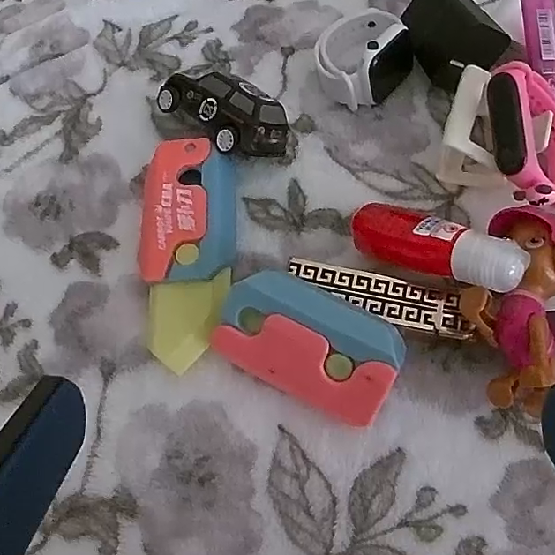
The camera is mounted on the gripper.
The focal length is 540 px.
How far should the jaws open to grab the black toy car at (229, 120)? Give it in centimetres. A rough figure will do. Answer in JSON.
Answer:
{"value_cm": 3}
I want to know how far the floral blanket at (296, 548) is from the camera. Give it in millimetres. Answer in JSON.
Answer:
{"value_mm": 185}
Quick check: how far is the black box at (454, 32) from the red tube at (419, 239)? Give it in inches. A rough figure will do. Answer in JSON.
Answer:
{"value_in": 5}
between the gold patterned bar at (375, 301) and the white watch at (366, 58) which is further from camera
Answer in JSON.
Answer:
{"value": "white watch"}
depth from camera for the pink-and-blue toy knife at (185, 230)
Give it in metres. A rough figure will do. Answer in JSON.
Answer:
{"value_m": 0.23}
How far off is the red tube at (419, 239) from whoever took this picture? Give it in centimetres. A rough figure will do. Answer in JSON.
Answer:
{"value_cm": 21}
